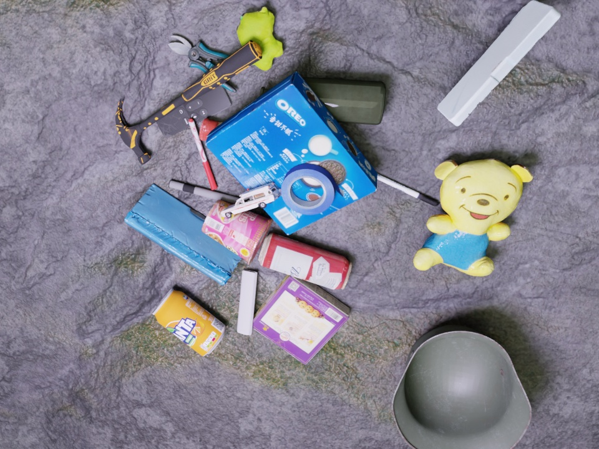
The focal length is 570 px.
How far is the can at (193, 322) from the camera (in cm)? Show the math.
Edge pixels: (161, 300), (218, 344)
Physical size across the line of sight ≈ 14.8 cm
Size in the image = √((218 - 161)² + (344 - 300)²) = 72 px
Distance from the camera = focal length × physical size / size in the image = 570 × 14.8 / 72 = 117.2 cm
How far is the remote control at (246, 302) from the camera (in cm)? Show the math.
Edge pixels: (250, 269), (244, 335)
Physical size across the line of sight ≈ 13.2 cm
Size in the image = √((250 - 244)² + (335 - 269)²) = 66 px
Distance from the camera = focal length × physical size / size in the image = 570 × 13.2 / 66 = 114.0 cm
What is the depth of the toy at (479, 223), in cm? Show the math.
Edge pixels: (491, 159), (464, 273)
Physical size across the line of sight ≈ 20.2 cm
Size in the image = √((491 - 464)² + (273 - 159)²) = 117 px
Distance from the camera = focal length × physical size / size in the image = 570 × 20.2 / 117 = 98.4 cm
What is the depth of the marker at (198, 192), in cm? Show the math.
Edge pixels: (168, 183), (236, 200)
Physical size across the line of sight ≈ 13.4 cm
Size in the image = √((236 - 168)² + (200 - 183)²) = 70 px
Distance from the camera = focal length × physical size / size in the image = 570 × 13.4 / 70 = 109.1 cm
